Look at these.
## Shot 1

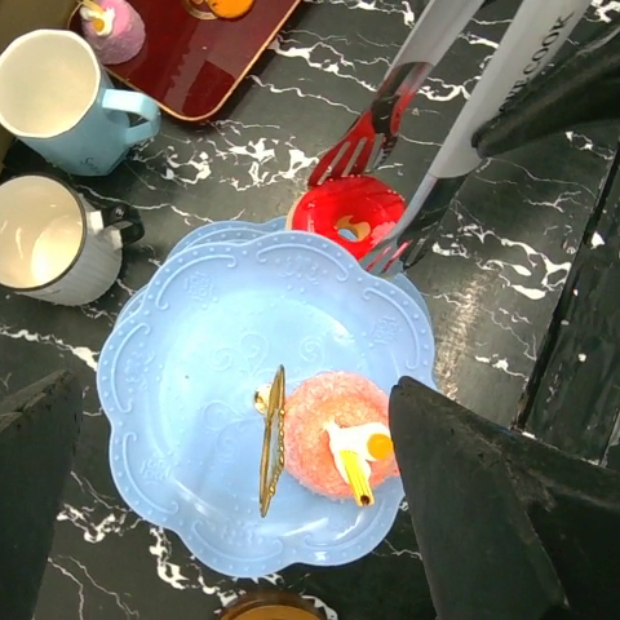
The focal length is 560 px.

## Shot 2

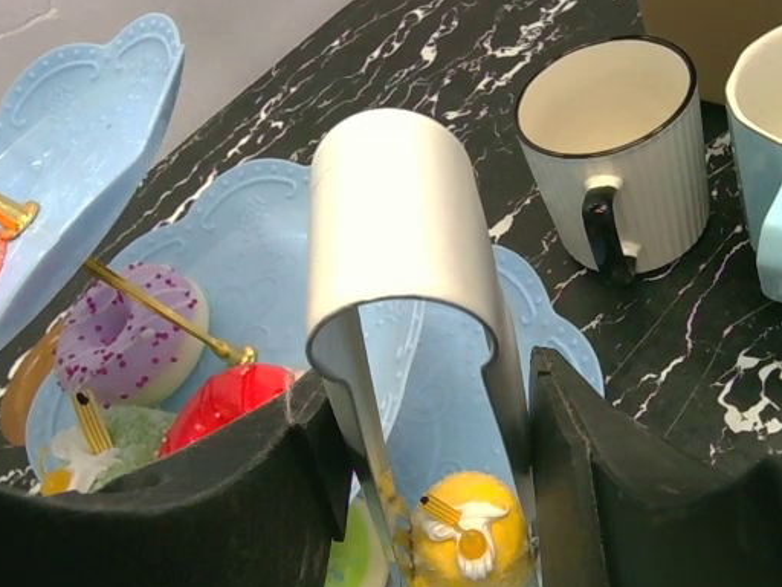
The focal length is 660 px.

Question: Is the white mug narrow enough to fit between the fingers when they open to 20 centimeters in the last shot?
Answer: yes

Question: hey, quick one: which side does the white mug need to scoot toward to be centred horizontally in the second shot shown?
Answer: left

